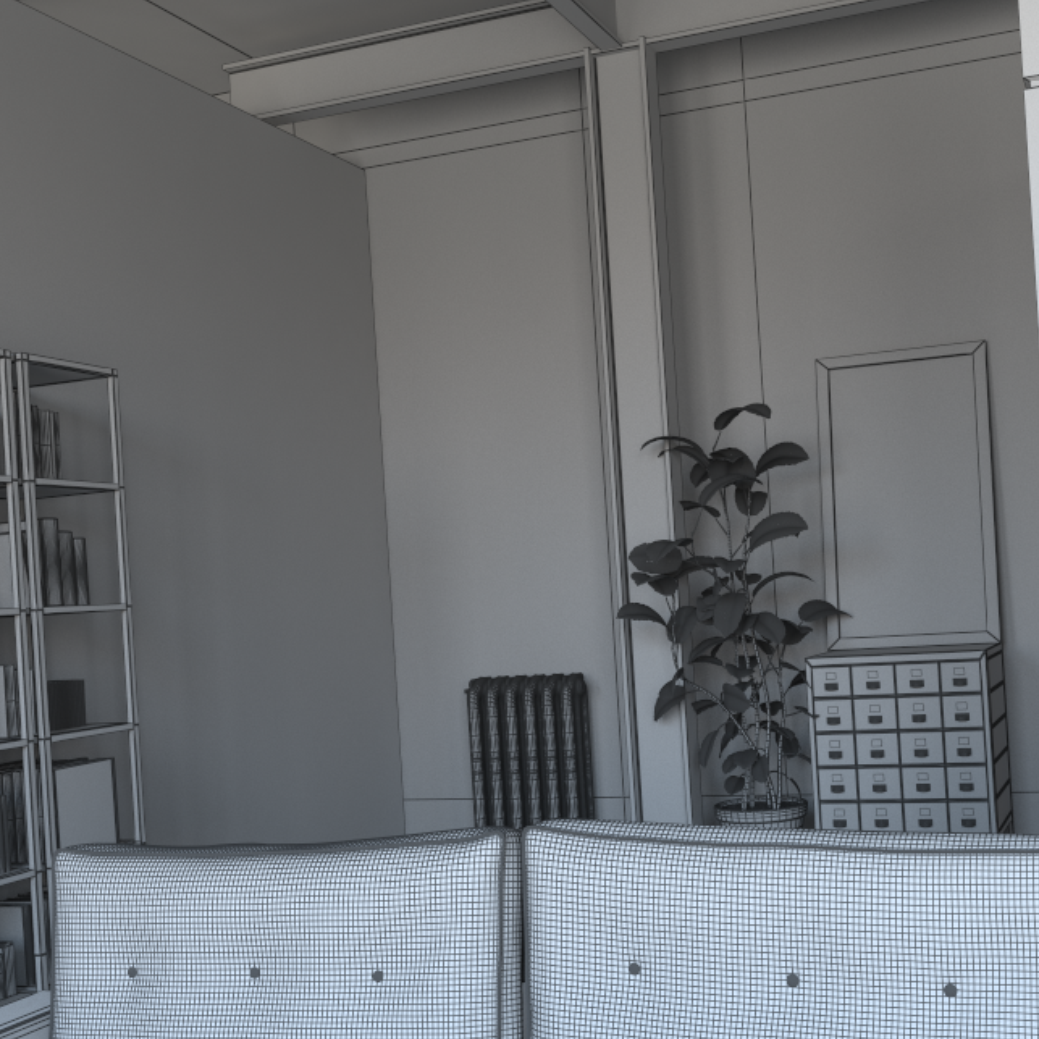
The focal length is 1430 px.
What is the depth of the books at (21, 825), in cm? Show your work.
Edges: (20, 764), (20, 867)
Real size ≈ 35.5 cm
Size in pixels = 867 − 764 = 103 px
Depth = focal length × real size ÷ size in pixels = 1430 × 35.5 ÷ 103 = 492.9 cm
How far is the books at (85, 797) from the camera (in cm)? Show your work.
Edges: (85, 758), (85, 843)
Real size ≈ 28.9 cm
Size in pixels = 843 − 758 = 85 px
Depth = focal length × real size ÷ size in pixels = 1430 × 28.9 ÷ 85 = 486.2 cm
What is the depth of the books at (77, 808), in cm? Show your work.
Edges: (79, 758), (79, 844)
Real size ≈ 29.6 cm
Size in pixels = 844 − 758 = 86 px
Depth = focal length × real size ÷ size in pixels = 1430 × 29.6 ÷ 86 = 492.2 cm
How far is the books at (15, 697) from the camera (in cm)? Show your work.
Edges: (14, 666), (15, 736)
Real size ≈ 23.8 cm
Size in pixels = √((15 − 14)² + (736 − 666)²) = 70 px
Depth = focal length × real size ÷ size in pixels = 1430 × 23.8 ÷ 70 = 486.2 cm
